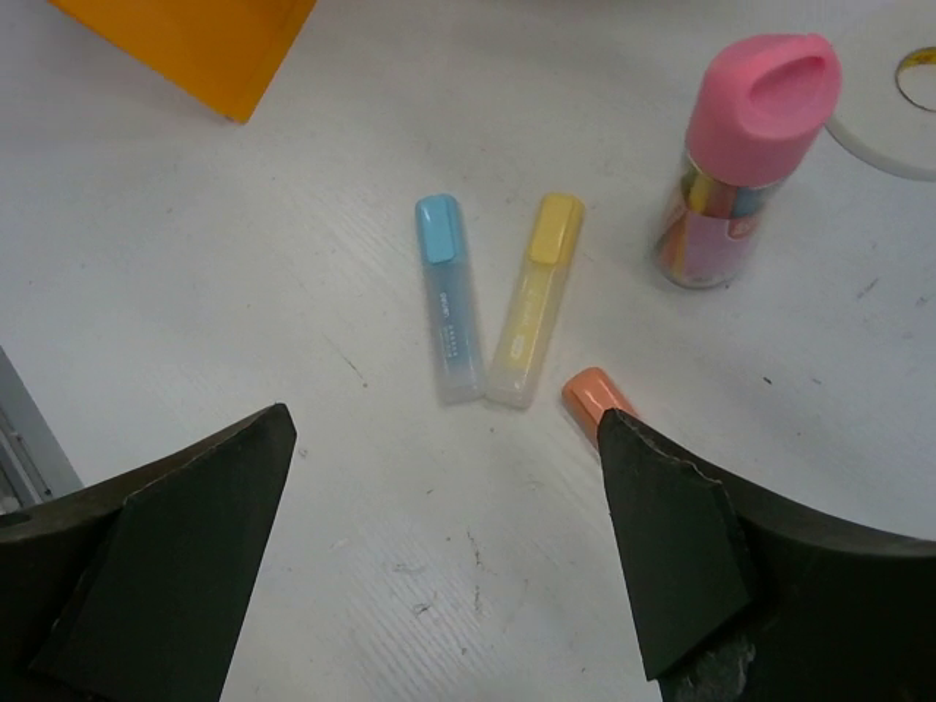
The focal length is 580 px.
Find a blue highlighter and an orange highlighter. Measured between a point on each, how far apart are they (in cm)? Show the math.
Blue highlighter: at (446, 300), depth ≈ 29.9 cm
Orange highlighter: at (593, 399), depth ≈ 26.8 cm
Difference across the image ≈ 8.5 cm
Depth difference = 29.9 - 26.8 = 3.1 cm
Total distance = sqrt(difference across the image^2 + depth difference^2) = sqrt(8.5^2 + 3.1^2) = 9.0 cm
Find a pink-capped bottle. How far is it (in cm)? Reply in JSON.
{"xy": [739, 163], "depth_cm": 19.4}
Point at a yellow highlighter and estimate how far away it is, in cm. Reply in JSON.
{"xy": [534, 300], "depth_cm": 29.2}
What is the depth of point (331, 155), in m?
0.359
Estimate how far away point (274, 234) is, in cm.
34.7
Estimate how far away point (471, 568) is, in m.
0.269
